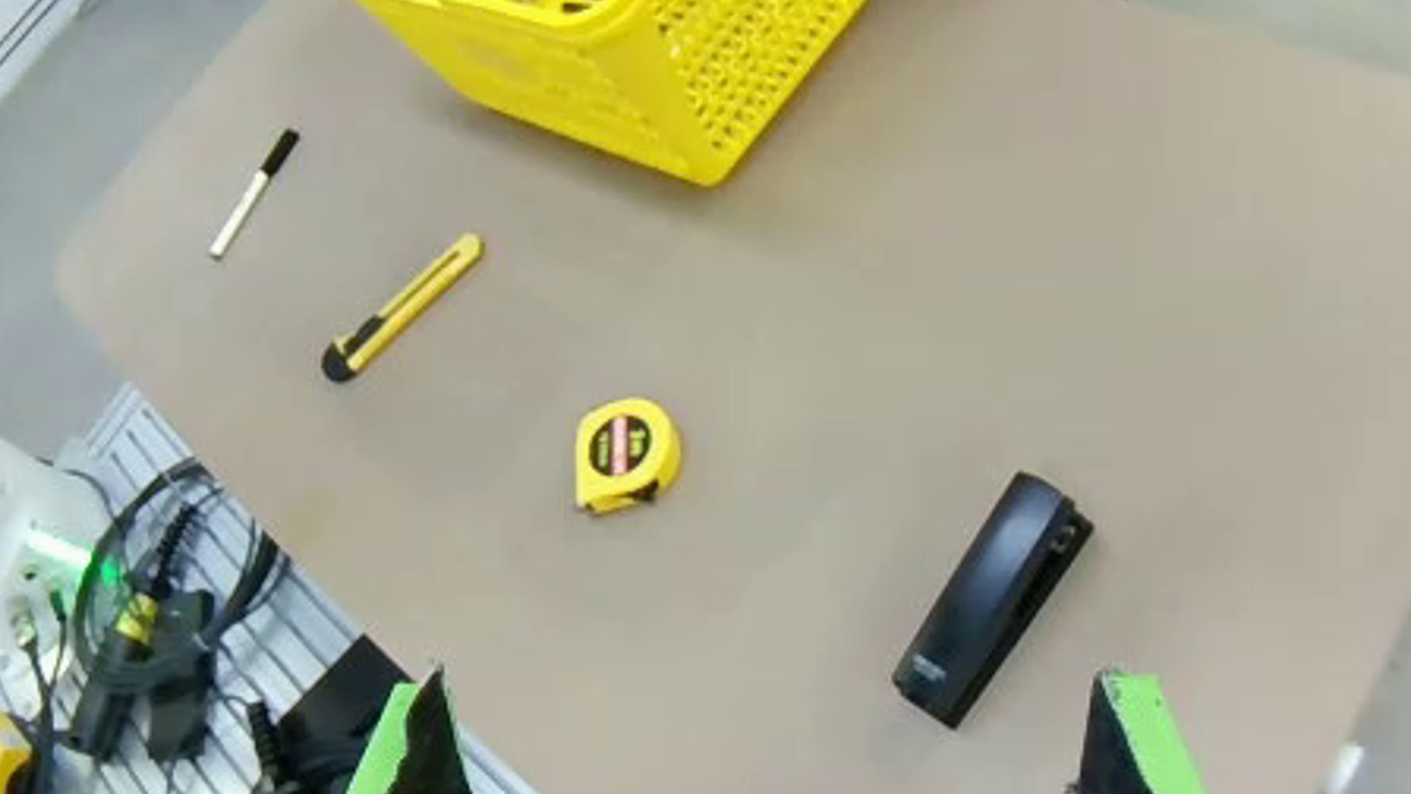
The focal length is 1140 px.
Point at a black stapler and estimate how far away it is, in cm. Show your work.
Position in the image: (1034, 530)
Endpoints: (920, 704), (1060, 494)
Span in the image = √((1060 − 920)² + (704 − 494)²) = 252 px
Real span ≈ 11.1 cm
Depth = focal length × real span / span in the image = 1140 × 11.1 / 252 = 50.2 cm
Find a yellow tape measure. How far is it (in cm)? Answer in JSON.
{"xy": [628, 445], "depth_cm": 63.2}
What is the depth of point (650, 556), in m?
0.612
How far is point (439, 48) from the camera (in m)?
0.774
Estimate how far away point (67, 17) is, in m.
3.778
